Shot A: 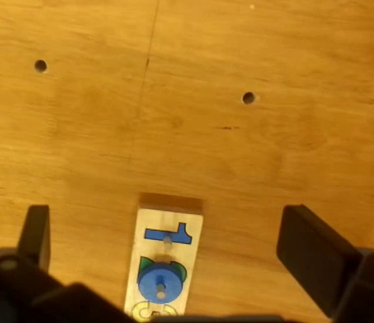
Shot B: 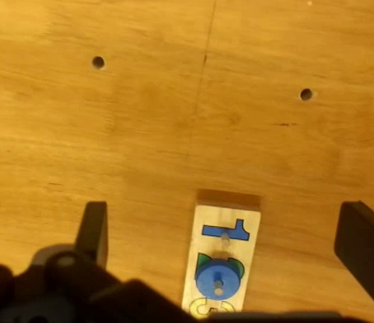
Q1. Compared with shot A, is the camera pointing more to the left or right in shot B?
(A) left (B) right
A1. A

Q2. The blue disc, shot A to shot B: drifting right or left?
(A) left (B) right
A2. B

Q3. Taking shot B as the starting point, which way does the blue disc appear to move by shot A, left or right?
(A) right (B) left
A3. B

